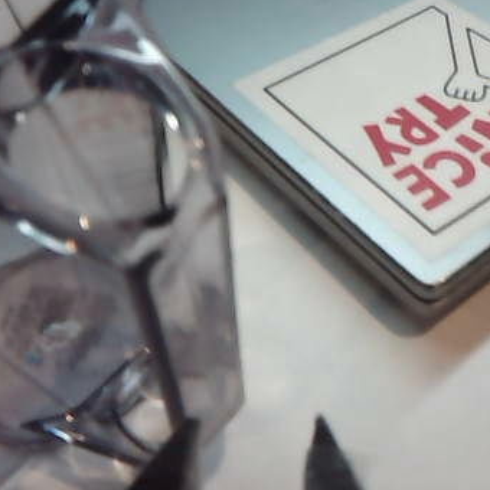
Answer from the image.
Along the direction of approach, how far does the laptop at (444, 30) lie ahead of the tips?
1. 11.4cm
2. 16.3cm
2
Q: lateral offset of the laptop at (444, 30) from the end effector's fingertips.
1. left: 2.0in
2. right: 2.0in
2
